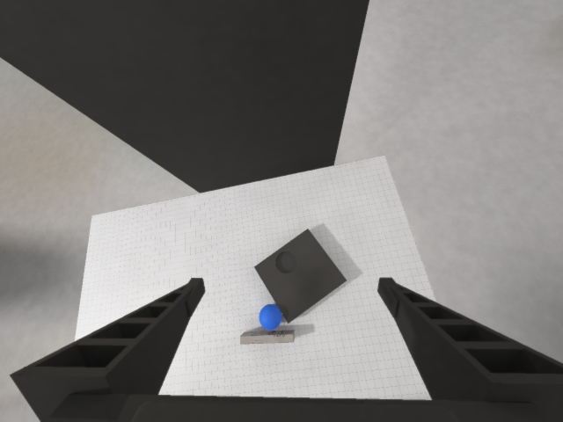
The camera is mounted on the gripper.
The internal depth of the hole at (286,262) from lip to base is 0.7 cm.
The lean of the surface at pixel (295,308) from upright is 90°.
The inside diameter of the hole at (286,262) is 4.2 cm.
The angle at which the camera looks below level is 72°.
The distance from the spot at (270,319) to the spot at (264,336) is 3.7 cm.
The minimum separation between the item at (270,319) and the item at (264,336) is 0.7 cm.
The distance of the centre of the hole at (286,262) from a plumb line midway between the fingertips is 4.3 cm.
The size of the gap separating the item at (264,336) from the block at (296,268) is 1.6 cm.
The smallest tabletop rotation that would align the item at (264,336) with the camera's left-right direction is 4°.
